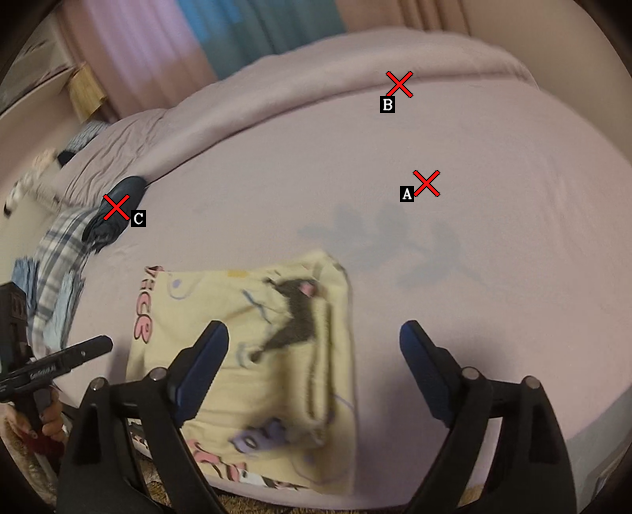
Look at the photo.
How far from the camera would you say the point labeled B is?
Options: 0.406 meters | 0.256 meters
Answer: 0.406 meters
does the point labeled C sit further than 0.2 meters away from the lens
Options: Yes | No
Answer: Yes
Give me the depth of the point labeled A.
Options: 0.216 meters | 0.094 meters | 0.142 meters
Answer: 0.216 meters
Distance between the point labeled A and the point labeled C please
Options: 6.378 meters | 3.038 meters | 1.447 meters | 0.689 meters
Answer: 0.689 meters
